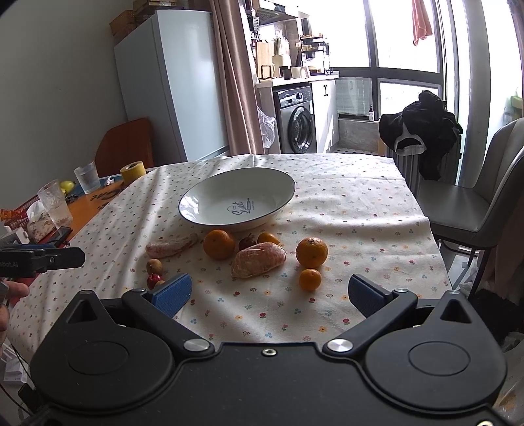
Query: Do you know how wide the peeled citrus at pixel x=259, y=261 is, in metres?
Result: Something like 0.038 metres.
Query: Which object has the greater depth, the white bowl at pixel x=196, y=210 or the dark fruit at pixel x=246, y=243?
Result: The white bowl is more distant.
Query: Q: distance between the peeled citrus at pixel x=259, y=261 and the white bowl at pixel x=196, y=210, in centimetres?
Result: Close to 18.5 centimetres.
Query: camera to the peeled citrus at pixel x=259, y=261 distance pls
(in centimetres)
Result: The camera is 30.0 centimetres from the peeled citrus at pixel x=259, y=261.
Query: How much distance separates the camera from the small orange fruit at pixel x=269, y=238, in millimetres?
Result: I'd estimate 330 millimetres.
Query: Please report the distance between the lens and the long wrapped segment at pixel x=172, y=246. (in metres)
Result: Roughly 0.341 metres.
